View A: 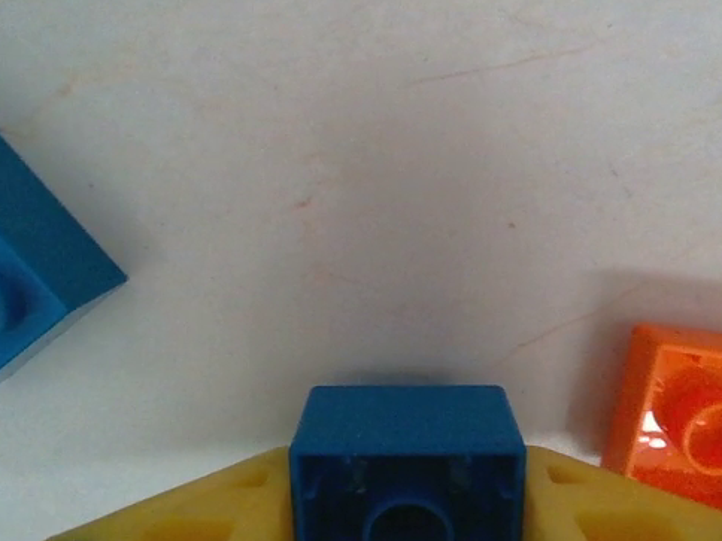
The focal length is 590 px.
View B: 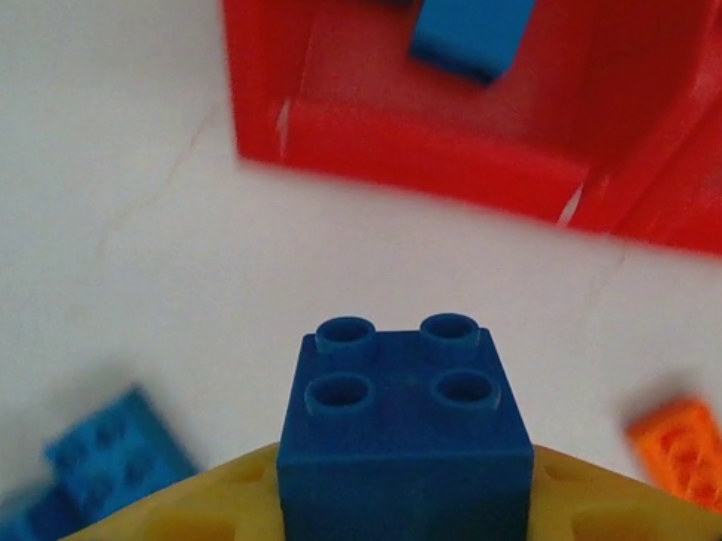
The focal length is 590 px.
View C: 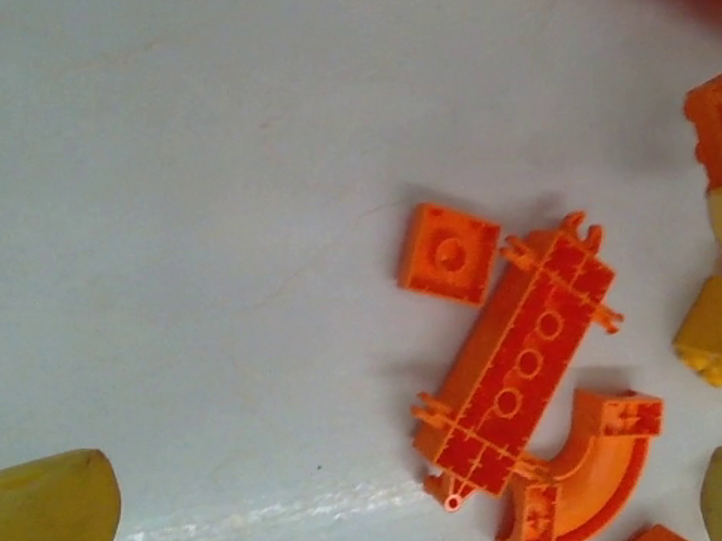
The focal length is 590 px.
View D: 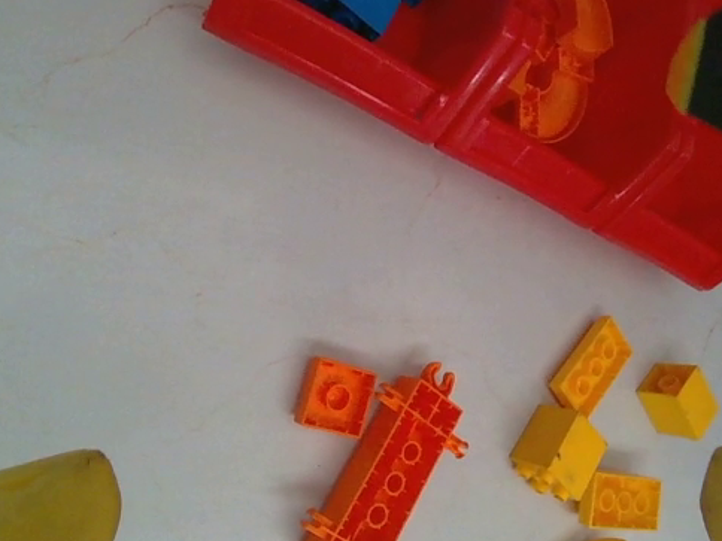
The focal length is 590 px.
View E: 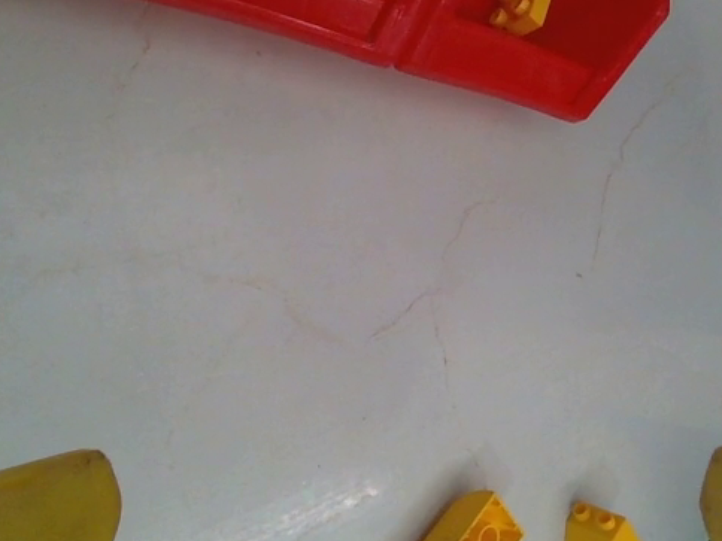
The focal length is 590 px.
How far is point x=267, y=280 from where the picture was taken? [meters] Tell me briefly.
Depth: 0.242 m.
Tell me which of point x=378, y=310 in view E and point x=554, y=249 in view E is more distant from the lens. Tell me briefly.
The more distant is point x=554, y=249 in view E.
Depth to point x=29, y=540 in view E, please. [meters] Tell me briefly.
Point x=29, y=540 in view E sits about 0.077 m away.
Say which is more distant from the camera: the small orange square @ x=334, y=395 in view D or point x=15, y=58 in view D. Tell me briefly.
the small orange square @ x=334, y=395 in view D
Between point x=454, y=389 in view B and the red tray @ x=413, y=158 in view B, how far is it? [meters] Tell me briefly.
Roughly 0.105 m in a straight line.
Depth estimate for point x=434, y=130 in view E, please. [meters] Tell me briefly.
Point x=434, y=130 in view E sits about 0.288 m away.
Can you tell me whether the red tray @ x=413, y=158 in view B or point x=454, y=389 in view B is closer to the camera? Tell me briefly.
Point x=454, y=389 in view B is closer.
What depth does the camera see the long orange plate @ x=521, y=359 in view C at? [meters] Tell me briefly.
0.211 m.
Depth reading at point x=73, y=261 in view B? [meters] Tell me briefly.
Approximately 0.215 m.
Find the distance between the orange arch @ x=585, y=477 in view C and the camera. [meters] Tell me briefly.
About 0.234 m from the camera.
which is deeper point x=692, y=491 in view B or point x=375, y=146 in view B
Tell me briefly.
I'd go with point x=692, y=491 in view B.
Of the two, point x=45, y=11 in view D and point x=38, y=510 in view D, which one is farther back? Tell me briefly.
Point x=45, y=11 in view D, it's more distant.
